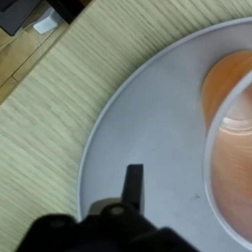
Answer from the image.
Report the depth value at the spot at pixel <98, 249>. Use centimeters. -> 10.7 cm
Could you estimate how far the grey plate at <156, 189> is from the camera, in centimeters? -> 26.7 cm
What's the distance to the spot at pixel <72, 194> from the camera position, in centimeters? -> 27.6 cm
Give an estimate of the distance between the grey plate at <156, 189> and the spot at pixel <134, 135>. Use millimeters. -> 47 mm
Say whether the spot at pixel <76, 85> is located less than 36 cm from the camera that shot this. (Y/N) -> Y
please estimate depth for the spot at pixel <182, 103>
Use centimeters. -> 24.5 cm
